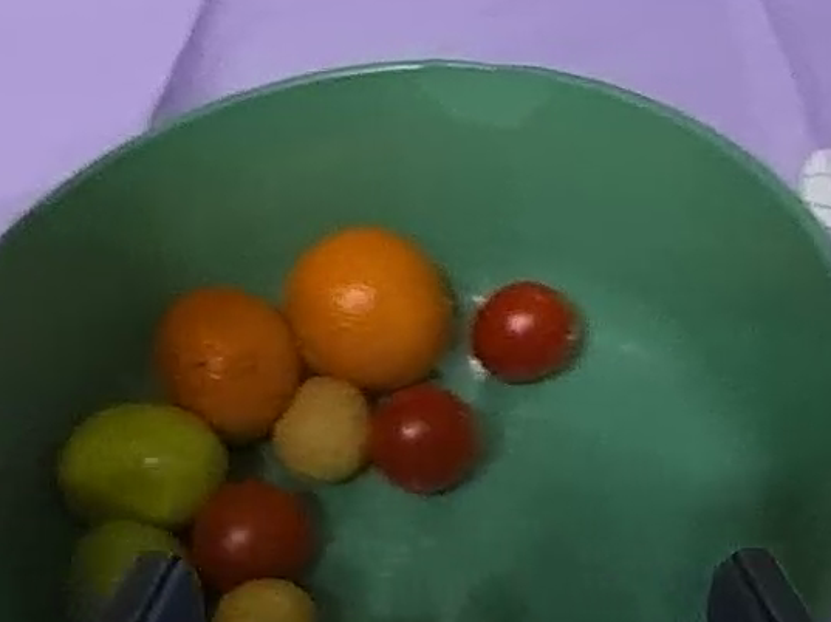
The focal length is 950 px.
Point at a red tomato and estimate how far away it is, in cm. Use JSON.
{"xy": [420, 440], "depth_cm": 23.1}
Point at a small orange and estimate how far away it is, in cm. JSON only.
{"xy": [369, 299], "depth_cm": 24.5}
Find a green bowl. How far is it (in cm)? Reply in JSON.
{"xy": [720, 412], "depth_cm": 23.2}
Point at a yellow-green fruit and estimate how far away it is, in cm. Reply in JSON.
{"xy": [144, 460], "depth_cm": 22.0}
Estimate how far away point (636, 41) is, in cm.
38.5
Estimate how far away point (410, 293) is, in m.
0.248
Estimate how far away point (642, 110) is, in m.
0.228
